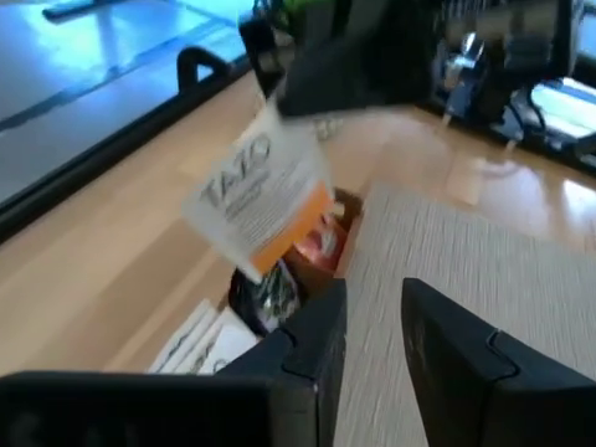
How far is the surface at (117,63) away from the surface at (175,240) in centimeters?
Looks like 215.7 centimeters.
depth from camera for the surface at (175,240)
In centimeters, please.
Around 38.1 centimeters.
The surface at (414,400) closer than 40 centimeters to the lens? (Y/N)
Y
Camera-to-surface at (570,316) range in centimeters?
Looks like 38.7 centimeters.
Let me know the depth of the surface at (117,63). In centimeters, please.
It's roughly 218.1 centimeters from the lens.
